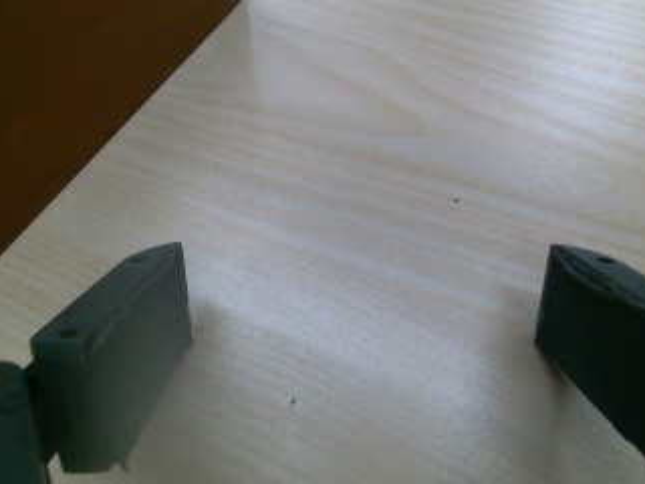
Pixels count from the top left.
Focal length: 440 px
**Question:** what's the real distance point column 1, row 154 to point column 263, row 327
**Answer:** 80 mm

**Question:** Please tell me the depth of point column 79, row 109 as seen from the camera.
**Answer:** 126 mm

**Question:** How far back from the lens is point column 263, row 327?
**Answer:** 108 mm

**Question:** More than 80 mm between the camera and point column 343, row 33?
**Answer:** yes

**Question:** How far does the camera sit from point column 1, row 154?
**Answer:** 111 mm

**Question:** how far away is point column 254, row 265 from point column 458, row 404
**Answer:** 60 mm

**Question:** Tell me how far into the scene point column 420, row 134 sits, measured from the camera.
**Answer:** 137 mm

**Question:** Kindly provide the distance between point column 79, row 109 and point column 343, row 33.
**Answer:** 94 mm

